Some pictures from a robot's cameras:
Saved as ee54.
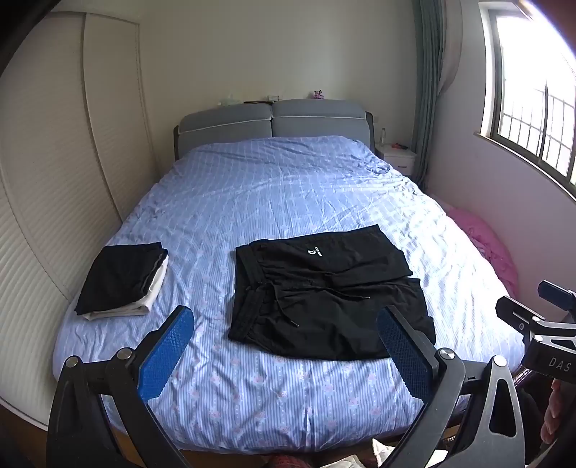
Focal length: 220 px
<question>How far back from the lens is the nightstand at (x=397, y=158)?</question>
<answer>1.97 m.</answer>
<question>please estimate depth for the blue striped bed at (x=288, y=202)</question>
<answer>0.94 m.</answer>
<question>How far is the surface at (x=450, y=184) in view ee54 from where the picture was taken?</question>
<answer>1.59 m.</answer>
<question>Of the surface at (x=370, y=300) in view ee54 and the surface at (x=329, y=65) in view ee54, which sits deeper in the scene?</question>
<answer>The surface at (x=329, y=65) in view ee54.</answer>
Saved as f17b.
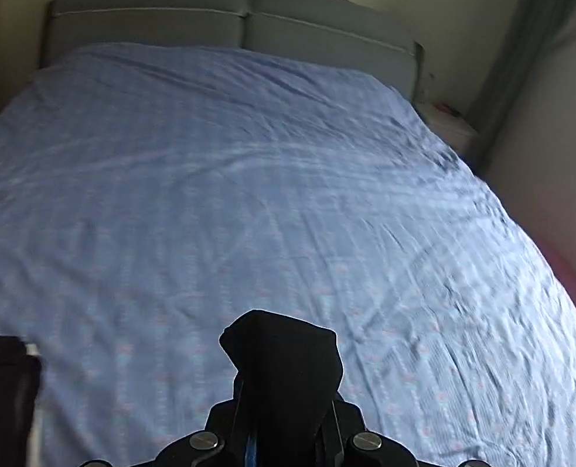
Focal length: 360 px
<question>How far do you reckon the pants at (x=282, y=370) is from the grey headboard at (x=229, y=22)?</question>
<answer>1.64 m.</answer>
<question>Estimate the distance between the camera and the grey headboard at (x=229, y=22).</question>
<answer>1.39 m.</answer>
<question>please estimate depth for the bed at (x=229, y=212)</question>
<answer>0.67 m.</answer>
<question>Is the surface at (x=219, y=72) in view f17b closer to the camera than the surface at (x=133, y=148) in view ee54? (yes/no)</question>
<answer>Yes.</answer>
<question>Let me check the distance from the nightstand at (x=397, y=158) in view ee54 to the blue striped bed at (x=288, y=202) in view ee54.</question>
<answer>1.70 m.</answer>
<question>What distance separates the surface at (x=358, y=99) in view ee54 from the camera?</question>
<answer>1.86 m.</answer>
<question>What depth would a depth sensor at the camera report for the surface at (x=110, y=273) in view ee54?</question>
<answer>0.50 m.</answer>
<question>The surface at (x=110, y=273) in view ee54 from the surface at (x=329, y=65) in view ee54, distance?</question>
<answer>2.38 m.</answer>
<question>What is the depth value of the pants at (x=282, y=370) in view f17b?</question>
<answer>0.10 m.</answer>
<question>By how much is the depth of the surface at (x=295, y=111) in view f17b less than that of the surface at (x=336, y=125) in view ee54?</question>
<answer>0.62 m.</answer>
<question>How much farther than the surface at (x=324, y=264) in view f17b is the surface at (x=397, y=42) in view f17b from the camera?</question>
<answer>0.99 m.</answer>
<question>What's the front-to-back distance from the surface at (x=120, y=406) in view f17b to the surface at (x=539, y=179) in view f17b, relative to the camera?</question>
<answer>1.29 m.</answer>
